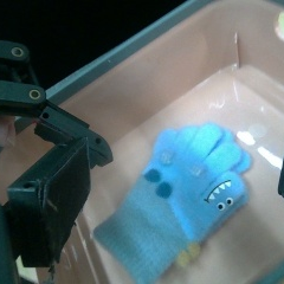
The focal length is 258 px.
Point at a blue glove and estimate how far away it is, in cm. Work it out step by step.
Position in the image: (184, 195)
Endpoints: (115, 257), (233, 136)
Size in pixels = √((233 - 115)² + (257 - 136)²) = 169 px
Actual size ≈ 13.4 cm
Depth = focal length · actual size / size in pixels = 258 · 13.4 / 169 = 20.5 cm
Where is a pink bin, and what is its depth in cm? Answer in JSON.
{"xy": [239, 76], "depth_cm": 26.8}
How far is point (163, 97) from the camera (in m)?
0.269
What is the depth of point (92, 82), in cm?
22.2
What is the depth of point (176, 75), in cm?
25.9
